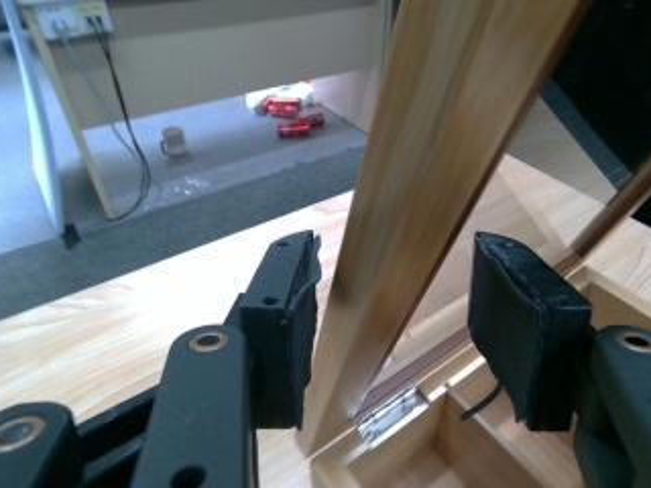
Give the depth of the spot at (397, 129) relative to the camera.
Roughly 73 millimetres from the viewpoint.
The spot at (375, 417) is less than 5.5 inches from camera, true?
nope
